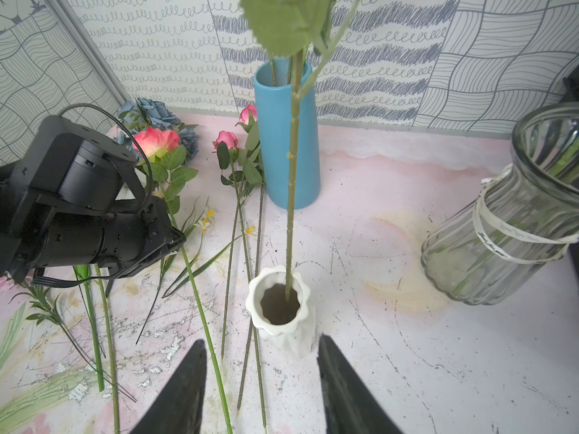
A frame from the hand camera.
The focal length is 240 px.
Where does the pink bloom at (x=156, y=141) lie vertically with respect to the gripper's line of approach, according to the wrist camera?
up by 0.016 metres
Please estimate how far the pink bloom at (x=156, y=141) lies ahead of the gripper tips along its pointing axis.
0.294 metres
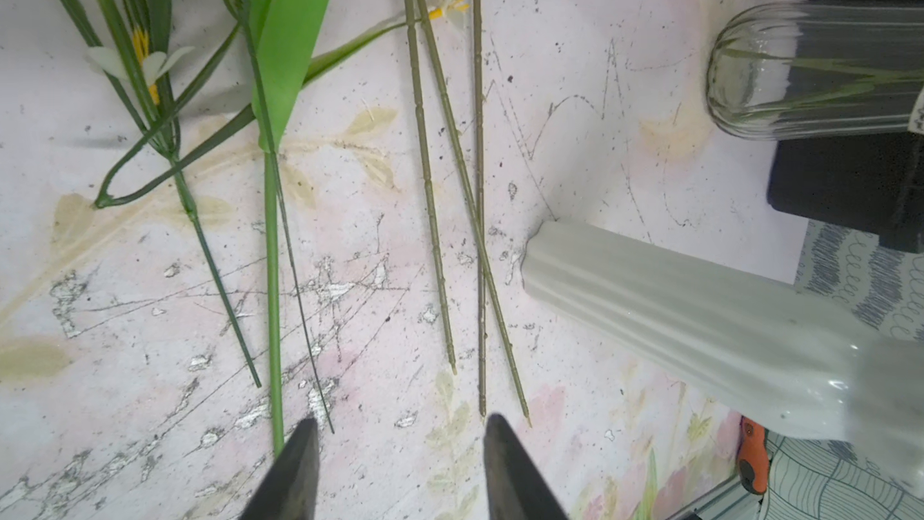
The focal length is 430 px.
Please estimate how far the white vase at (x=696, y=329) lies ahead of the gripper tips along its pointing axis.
0.087 metres
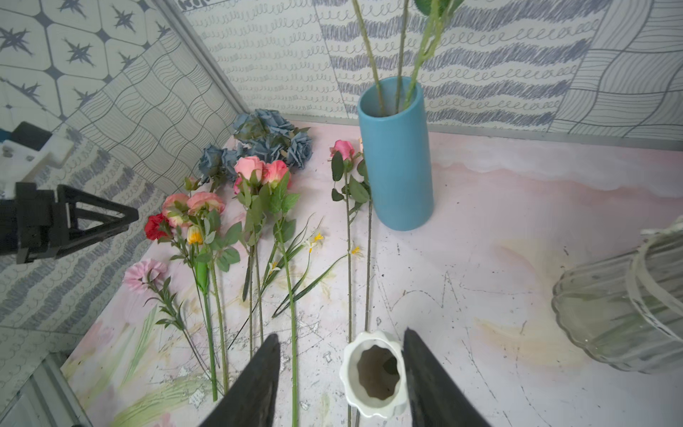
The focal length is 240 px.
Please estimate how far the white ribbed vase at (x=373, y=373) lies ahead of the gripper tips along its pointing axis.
0.052 metres
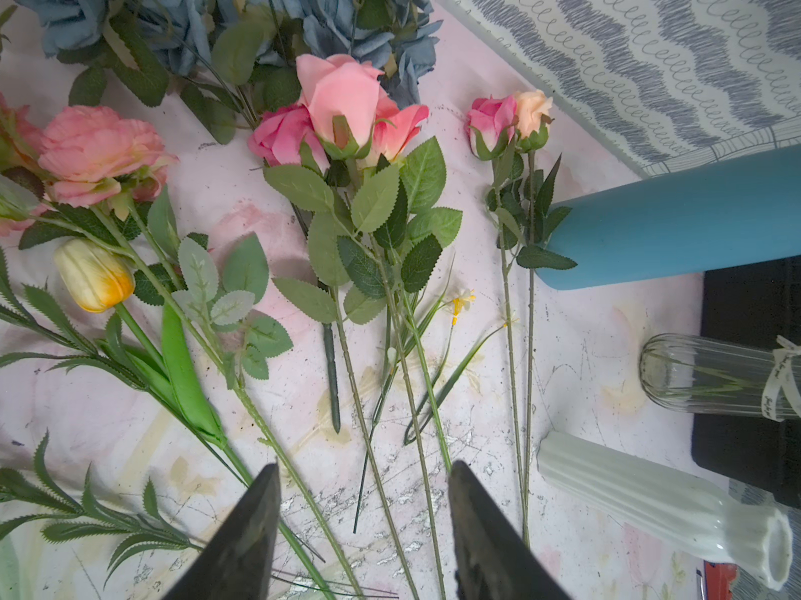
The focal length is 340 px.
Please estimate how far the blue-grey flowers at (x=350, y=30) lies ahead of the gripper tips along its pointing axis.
0.252 metres
